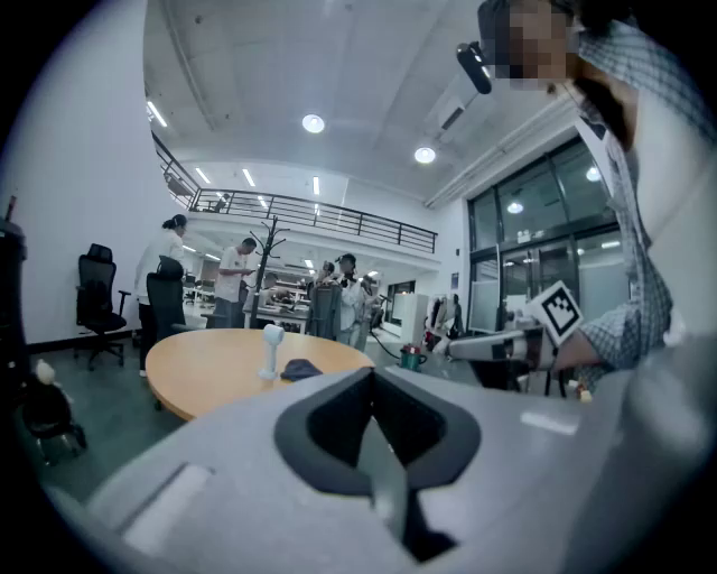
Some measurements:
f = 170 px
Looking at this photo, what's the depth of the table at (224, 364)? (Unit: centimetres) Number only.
47
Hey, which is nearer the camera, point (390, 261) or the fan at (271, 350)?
fan at (271, 350)
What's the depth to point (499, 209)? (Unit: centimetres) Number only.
309
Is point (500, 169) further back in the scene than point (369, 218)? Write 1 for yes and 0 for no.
0
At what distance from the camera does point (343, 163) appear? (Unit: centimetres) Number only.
404
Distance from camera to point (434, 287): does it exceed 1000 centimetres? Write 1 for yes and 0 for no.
0
